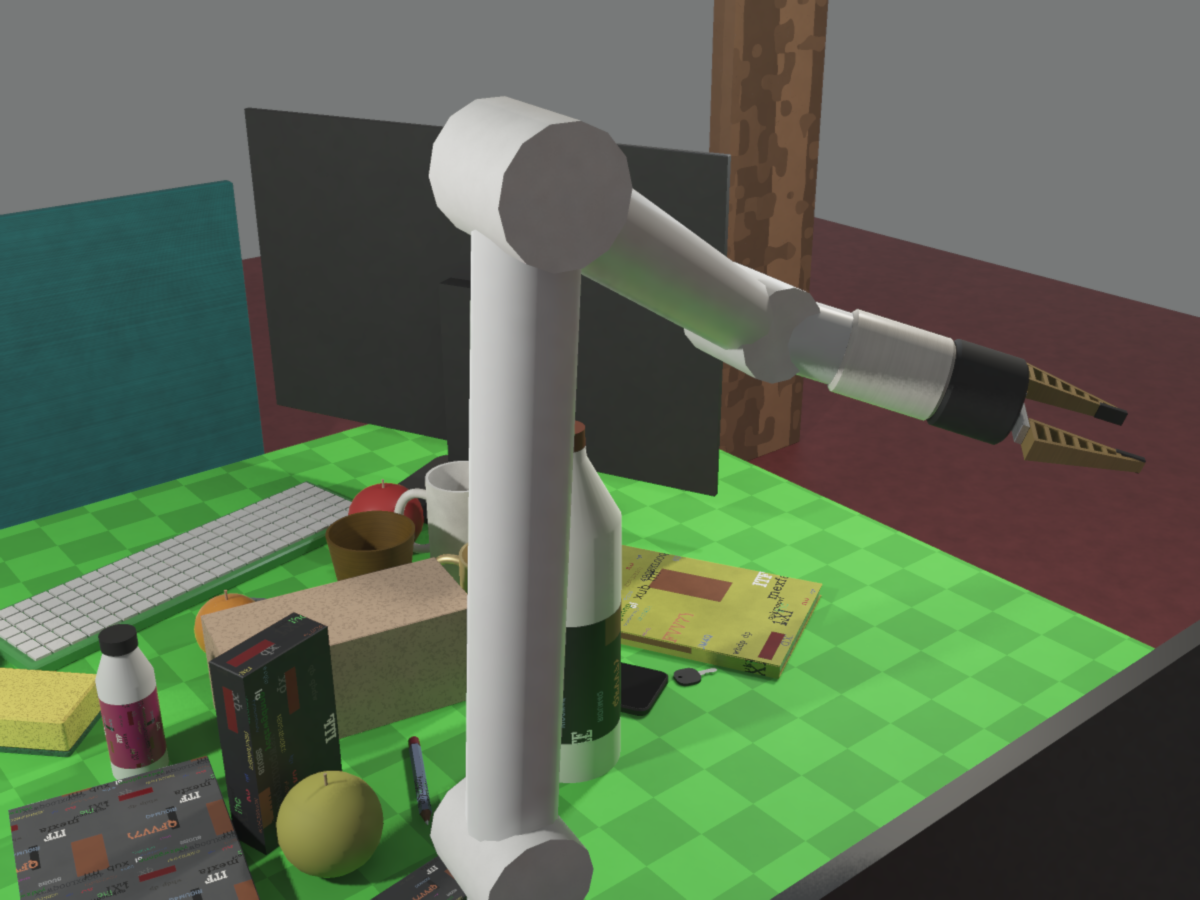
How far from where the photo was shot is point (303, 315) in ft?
5.36

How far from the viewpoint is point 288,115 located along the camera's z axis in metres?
1.53

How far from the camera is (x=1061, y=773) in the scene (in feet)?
3.34

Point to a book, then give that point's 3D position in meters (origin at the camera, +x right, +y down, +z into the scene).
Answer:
(713,611), at (0.116, 0.165, 1.355)

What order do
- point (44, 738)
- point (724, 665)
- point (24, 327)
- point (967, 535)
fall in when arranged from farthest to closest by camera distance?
point (967, 535) > point (24, 327) > point (724, 665) > point (44, 738)

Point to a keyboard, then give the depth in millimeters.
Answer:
(167, 577), 1416 millimeters

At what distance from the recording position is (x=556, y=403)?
0.68 meters

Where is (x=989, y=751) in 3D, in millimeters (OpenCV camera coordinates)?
(343, 265, 1168)

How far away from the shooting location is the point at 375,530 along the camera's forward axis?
1389 mm

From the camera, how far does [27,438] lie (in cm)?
310.4

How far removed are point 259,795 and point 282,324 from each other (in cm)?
77.2

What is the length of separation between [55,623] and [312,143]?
1.980ft

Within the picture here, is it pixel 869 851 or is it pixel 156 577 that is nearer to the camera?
pixel 869 851

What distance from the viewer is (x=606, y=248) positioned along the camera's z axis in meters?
0.65

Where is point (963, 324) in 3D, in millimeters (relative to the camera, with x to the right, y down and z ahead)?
(1392, -480, 5079)

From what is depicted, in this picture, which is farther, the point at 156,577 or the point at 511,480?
the point at 156,577

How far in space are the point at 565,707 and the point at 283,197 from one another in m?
0.79

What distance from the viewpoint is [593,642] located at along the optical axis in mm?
1078

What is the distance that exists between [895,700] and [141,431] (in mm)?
2496
